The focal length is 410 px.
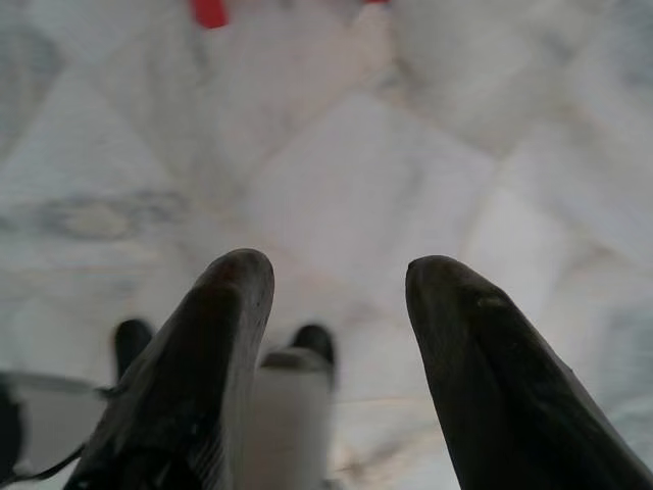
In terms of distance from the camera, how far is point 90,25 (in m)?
0.782

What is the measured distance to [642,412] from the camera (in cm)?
57.7

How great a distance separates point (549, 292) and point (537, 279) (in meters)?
0.026

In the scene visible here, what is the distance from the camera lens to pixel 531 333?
0.210ft

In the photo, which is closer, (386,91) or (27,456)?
(27,456)

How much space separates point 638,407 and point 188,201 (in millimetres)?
729

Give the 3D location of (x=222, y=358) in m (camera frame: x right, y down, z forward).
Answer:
(-0.015, 0.017, 0.060)

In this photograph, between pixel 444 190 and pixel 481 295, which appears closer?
pixel 481 295

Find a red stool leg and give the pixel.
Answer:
[209, 11]

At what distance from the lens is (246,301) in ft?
0.240

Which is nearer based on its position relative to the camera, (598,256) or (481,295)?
(481,295)

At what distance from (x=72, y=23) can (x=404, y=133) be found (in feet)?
2.231

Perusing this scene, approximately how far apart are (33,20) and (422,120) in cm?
78.9

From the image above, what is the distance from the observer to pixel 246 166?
0.649 m

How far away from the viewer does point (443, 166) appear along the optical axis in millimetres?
623

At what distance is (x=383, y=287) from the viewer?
615 millimetres

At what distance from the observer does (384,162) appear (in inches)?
24.81

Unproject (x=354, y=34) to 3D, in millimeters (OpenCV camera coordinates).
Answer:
(48, -332, 659)
